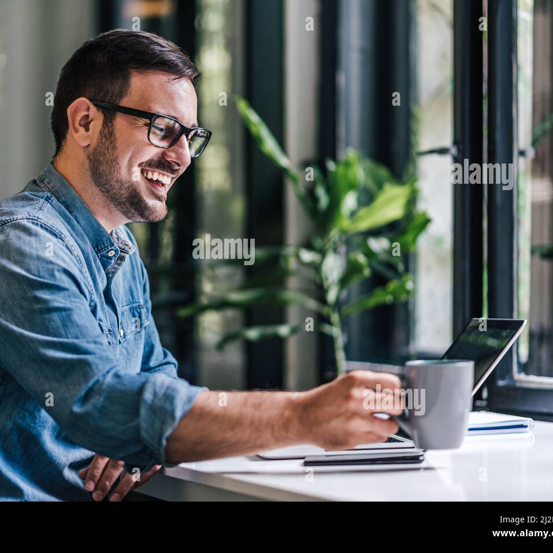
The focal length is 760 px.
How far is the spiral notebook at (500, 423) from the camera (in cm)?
140.5
